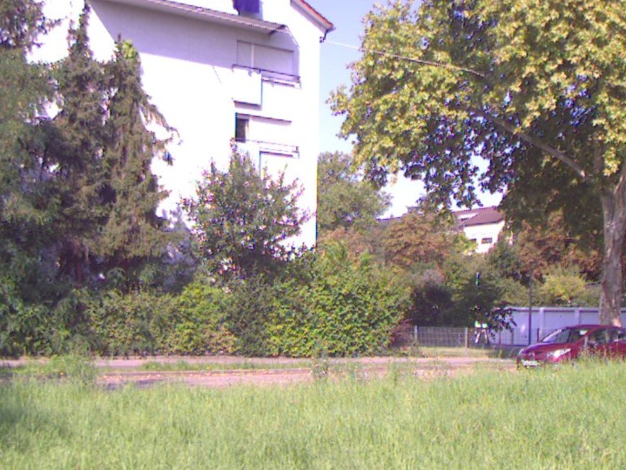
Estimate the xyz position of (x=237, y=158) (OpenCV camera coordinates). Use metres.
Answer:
(-2.55, -2.43, 28.76)

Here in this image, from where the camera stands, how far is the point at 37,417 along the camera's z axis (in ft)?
22.7

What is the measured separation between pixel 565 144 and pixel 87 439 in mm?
33612

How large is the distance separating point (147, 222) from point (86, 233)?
6.47ft

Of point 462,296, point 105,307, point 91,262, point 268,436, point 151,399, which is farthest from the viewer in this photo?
point 462,296

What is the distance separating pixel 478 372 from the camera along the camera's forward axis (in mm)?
10454

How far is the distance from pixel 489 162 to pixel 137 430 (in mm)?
29221

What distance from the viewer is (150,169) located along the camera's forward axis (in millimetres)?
26922

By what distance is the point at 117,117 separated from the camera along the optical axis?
87.3 feet

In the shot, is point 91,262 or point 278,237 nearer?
point 91,262

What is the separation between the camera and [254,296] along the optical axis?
2854 centimetres

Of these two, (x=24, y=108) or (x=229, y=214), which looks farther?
(x=229, y=214)

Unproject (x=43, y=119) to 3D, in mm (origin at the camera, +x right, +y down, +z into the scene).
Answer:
(-7663, -3137, 24386)

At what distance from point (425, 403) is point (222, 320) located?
813 inches

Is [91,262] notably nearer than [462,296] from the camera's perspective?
Yes

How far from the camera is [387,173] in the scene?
1163 inches

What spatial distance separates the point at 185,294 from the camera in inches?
1079

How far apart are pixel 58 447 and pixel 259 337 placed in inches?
894

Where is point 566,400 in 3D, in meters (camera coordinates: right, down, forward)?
(2.54, 1.60, 8.62)

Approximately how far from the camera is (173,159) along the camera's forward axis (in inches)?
1291

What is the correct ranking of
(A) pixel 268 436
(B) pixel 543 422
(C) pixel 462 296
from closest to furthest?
1. (A) pixel 268 436
2. (B) pixel 543 422
3. (C) pixel 462 296

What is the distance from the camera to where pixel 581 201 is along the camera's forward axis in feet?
116

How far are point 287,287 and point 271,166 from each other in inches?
285
